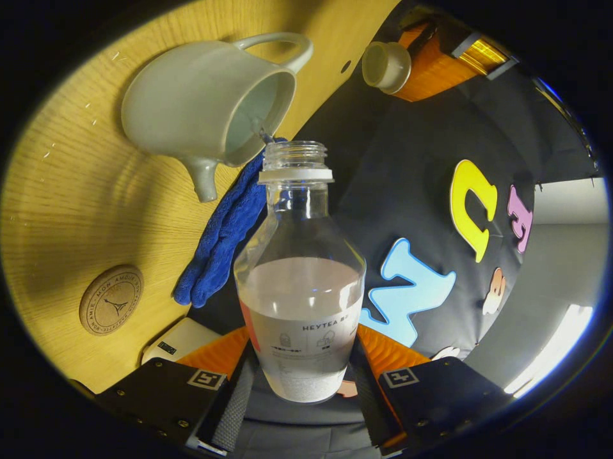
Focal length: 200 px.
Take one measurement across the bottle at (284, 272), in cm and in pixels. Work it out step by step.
Physical span ~ 5.8 cm
Edges: (233, 272), (365, 272)
Span in the image = 365 - 233 = 132 px
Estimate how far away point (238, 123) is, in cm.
10.7
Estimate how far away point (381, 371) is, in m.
0.072
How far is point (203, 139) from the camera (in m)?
0.066
